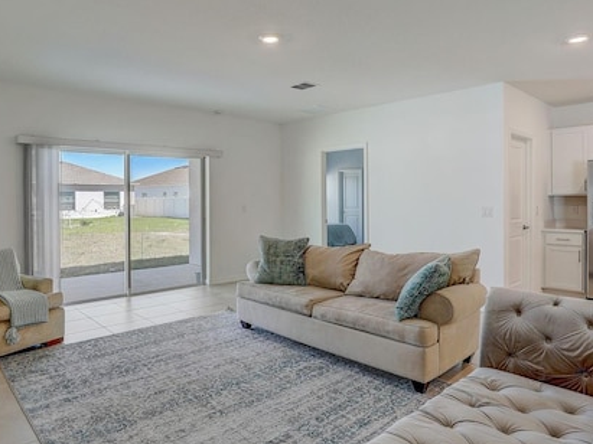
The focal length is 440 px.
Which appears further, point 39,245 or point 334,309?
point 39,245

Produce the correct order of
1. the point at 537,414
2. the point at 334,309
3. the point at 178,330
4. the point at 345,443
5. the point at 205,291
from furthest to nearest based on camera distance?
the point at 205,291 → the point at 178,330 → the point at 334,309 → the point at 345,443 → the point at 537,414

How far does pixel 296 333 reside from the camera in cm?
379

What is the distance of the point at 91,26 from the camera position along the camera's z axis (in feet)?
10.2

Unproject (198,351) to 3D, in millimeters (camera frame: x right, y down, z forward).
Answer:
(-844, 1098, 3752)

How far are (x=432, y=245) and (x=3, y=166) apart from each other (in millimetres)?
5124

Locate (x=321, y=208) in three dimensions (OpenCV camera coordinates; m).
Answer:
(0.39, -0.23, 7.07)

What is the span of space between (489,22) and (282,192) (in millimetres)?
4859

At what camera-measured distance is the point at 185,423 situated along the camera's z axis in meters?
2.60

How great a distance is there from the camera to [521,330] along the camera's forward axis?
2177 millimetres

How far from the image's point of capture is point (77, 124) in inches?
204

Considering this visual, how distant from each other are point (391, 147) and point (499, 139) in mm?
1428

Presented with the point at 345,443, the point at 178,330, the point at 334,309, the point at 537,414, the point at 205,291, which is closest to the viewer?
the point at 537,414

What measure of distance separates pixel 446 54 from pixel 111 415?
3.85 meters

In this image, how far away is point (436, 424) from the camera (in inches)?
68.2

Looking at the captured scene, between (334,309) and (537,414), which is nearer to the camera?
(537,414)

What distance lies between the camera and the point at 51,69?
4179mm

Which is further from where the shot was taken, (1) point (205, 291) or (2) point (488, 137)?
(1) point (205, 291)

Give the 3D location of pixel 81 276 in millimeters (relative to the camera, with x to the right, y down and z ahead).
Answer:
(-3009, 749, 6013)

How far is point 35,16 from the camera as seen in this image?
2925 millimetres

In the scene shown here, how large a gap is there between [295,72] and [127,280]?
11.5 feet

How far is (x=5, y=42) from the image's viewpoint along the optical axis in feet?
11.2

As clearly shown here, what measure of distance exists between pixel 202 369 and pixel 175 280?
3357 millimetres
